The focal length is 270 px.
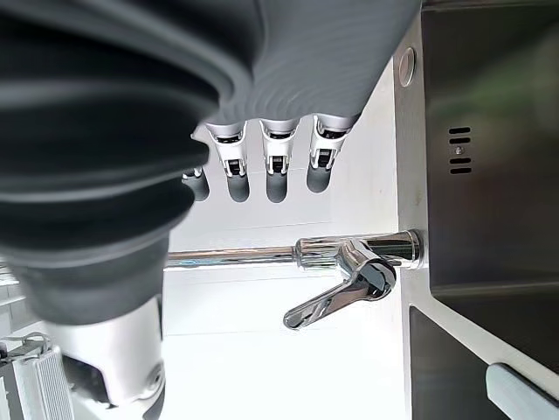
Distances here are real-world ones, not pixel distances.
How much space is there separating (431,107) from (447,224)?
0.112 meters

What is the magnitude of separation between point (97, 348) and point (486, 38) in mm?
357

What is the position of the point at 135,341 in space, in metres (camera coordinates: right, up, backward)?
(-0.033, -0.030, -0.071)

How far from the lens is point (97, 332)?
0.065 metres

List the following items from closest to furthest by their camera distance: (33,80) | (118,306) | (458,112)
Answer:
(33,80), (118,306), (458,112)

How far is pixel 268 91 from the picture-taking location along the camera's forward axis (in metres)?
0.079

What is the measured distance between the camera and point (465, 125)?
26.1 centimetres

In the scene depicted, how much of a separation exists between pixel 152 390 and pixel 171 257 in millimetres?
257

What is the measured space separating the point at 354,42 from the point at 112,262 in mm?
77

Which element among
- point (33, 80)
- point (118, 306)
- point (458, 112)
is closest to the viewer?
point (33, 80)

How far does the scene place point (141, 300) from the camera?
0.227 ft

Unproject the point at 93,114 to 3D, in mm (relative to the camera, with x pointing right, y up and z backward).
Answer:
(-31, 20, -50)

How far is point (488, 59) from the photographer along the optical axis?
0.813 ft

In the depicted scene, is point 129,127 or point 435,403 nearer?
point 129,127

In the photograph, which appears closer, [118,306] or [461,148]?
[118,306]

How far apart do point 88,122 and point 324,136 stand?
120 millimetres

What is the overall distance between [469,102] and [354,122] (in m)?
0.217

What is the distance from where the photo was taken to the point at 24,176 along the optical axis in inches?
1.92

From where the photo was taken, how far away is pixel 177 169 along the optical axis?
2.50 inches

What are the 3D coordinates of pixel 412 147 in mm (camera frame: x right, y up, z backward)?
(150, 78, -282)

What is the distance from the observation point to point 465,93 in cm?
25.6

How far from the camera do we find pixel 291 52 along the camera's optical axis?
0.068 m
